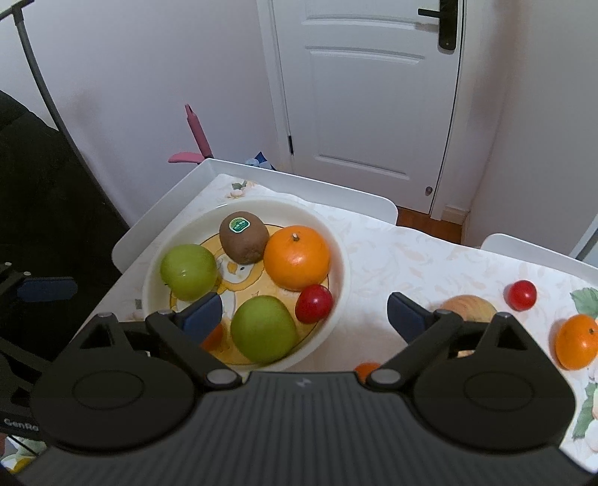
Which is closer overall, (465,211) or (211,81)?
(211,81)

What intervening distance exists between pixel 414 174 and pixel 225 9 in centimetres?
107.6

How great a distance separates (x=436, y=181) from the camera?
117.2 centimetres

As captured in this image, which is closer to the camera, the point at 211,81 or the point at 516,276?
the point at 516,276

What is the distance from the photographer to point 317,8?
2.725 ft

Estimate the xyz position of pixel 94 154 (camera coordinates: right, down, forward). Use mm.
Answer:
(-561, -208, 576)

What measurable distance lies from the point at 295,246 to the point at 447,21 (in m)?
0.972

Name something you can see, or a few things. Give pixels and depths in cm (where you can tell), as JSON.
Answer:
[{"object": "bench", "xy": [411, 257], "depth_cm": 27.4}, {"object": "green apple", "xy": [263, 329], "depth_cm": 18.6}, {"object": "bowl", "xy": [335, 242], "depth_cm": 26.0}, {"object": "red fruit", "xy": [313, 304], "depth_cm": 21.7}, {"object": "orange", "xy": [576, 340]}]

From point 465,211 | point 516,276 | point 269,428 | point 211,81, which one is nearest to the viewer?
point 269,428

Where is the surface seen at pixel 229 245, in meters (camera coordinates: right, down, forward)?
(-0.072, 0.014, 0.268)

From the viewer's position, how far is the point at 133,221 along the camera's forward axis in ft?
2.507

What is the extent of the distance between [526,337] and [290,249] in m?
0.190

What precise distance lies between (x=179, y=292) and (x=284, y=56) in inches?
45.69

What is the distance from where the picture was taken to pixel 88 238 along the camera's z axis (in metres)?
0.483

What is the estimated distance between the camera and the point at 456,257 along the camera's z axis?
267 millimetres

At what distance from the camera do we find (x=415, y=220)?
1324mm

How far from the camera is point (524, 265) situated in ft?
0.778

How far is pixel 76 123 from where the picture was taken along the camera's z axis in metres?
0.490
